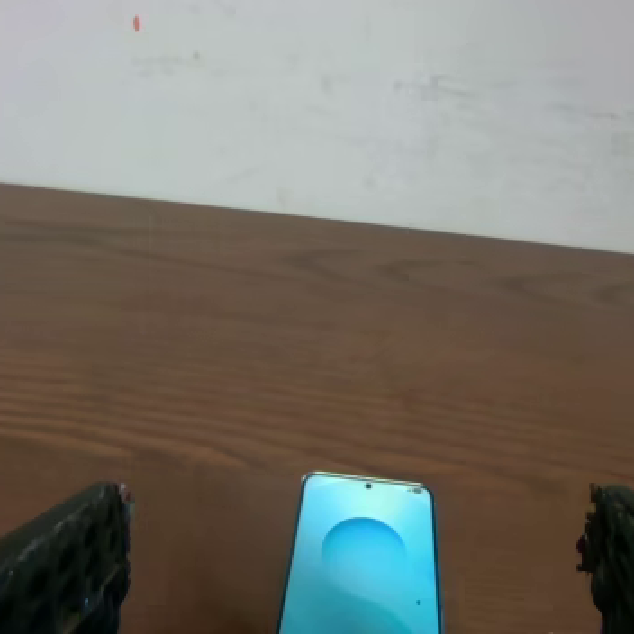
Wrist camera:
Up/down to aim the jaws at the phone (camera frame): Down.
